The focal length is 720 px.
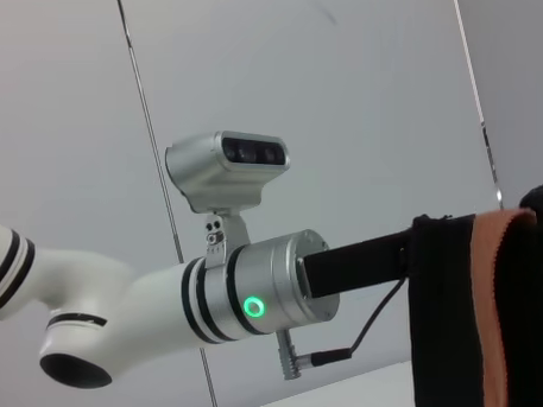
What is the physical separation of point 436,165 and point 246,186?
18.34 inches

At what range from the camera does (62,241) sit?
797 millimetres

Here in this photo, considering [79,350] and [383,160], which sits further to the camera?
[383,160]

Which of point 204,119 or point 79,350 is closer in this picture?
point 79,350

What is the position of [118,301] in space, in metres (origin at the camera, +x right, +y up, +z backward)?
(-0.105, -0.068, -0.500)

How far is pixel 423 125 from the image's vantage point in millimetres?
886

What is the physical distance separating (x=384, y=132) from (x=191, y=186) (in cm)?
45.8

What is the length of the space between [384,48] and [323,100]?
10.2cm

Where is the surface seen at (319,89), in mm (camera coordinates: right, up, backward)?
(57, 136, -858)

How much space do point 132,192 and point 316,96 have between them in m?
0.244

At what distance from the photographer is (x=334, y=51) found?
863 mm

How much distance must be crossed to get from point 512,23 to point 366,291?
1.156 feet

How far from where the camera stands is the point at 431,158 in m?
0.888

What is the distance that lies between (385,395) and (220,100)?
0.376 meters

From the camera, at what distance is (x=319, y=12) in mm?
860

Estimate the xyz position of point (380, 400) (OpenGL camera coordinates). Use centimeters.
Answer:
(11.1, -20.0, -72.8)

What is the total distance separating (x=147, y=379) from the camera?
81.2 cm

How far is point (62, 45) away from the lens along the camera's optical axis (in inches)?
31.62

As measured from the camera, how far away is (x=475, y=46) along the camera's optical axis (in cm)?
88.4

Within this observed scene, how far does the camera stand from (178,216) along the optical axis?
82.4 cm

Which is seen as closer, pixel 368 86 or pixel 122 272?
pixel 122 272
